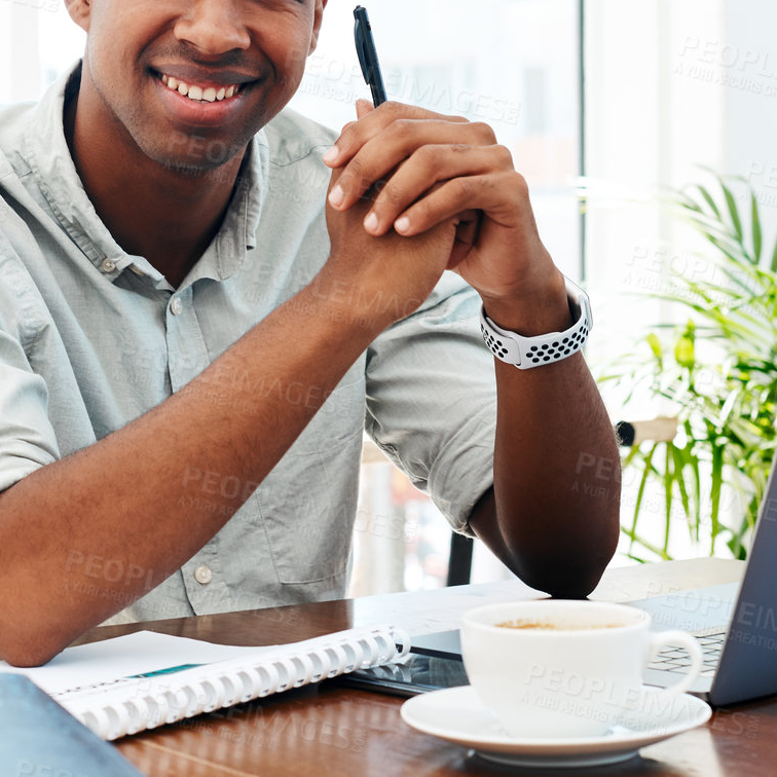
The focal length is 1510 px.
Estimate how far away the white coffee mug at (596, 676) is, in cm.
73.2
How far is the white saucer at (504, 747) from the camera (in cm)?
73.8
